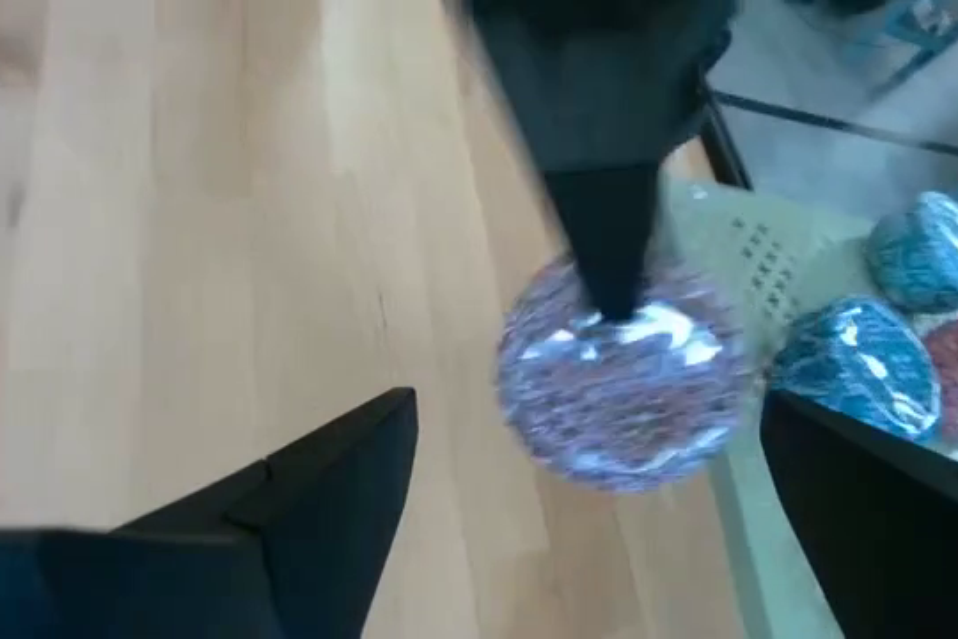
Query: After mirroring the image left-to-right, on which side of the gripper, right or left, would the patterned ball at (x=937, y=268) sit?
Result: left
Query: From the camera's perspective, should a hand pushing the patterned ball sideways toward the gripper start on its right or left side?
Result: right
